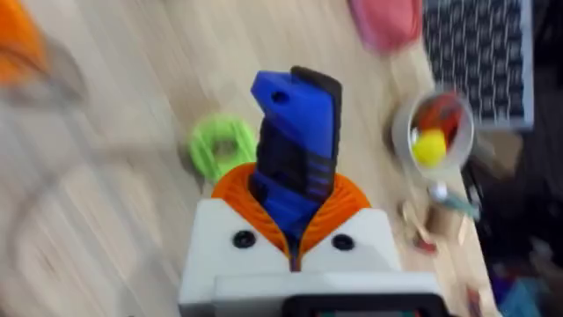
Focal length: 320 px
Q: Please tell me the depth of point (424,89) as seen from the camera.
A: 60.8 cm.
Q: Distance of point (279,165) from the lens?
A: 11.9 cm.
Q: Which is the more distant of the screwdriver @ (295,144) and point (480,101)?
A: Point (480,101).
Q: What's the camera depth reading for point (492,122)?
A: 140.8 cm.
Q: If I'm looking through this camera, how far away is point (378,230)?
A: 10.2 cm.
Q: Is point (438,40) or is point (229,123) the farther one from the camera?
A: Point (438,40).
